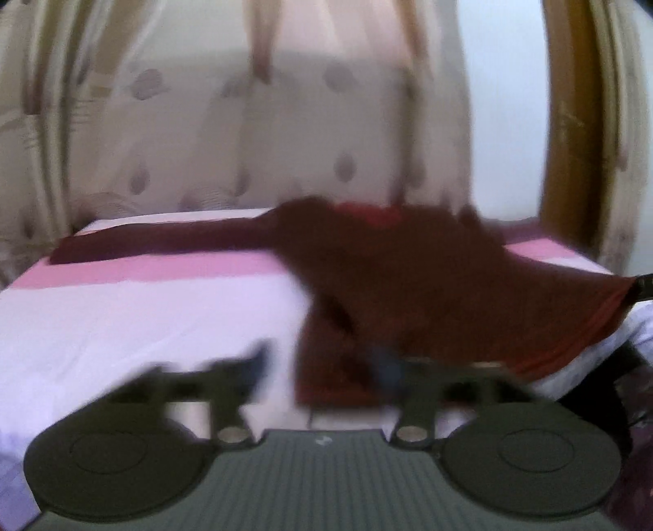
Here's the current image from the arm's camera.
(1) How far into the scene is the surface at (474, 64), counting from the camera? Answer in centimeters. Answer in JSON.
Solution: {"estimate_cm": 66.9}
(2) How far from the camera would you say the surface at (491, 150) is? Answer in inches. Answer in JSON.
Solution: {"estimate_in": 31.3}
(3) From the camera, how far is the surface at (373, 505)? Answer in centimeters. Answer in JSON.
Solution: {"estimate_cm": 4.0}
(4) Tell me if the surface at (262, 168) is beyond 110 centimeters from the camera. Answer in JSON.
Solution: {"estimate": false}
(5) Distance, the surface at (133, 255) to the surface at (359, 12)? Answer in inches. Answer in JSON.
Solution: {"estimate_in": 29.3}
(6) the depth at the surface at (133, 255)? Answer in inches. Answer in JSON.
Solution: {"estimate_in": 15.4}
